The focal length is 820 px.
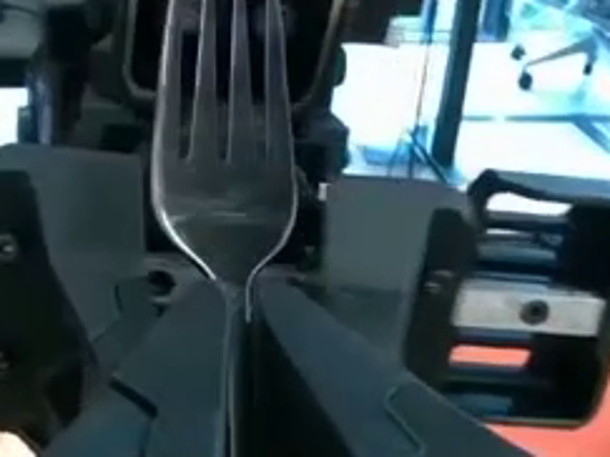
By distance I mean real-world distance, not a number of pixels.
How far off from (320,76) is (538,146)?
292.8 cm

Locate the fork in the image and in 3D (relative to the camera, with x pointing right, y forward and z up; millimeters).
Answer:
(224, 212), at (-15, 144, 3)

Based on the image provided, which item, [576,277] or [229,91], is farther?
[576,277]

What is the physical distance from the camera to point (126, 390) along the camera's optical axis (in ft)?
0.236

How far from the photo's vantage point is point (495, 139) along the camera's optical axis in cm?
301.6

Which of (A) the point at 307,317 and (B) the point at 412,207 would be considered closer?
(A) the point at 307,317

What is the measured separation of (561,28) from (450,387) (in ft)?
11.645

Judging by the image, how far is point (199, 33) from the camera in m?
0.162

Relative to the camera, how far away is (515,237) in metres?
0.192

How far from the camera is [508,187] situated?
0.599 ft

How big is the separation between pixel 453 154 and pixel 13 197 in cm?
269.3

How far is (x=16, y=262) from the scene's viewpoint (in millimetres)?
140

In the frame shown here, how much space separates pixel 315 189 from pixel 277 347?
81 mm

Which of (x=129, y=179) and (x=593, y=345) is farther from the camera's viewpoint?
(x=593, y=345)

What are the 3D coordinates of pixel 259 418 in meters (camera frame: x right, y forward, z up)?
(-0.005, 0.091, -0.021)

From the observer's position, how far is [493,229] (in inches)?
7.49

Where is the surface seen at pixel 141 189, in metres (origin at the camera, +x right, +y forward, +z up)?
(-0.030, 0.148, 0.007)

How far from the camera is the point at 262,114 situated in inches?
6.12
